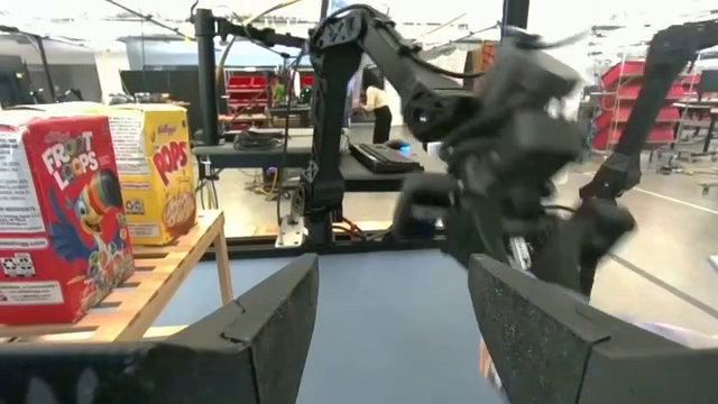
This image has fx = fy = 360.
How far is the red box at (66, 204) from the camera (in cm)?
21.5
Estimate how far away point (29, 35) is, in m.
4.04
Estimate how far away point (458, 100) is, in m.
0.34
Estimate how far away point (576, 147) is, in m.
0.25
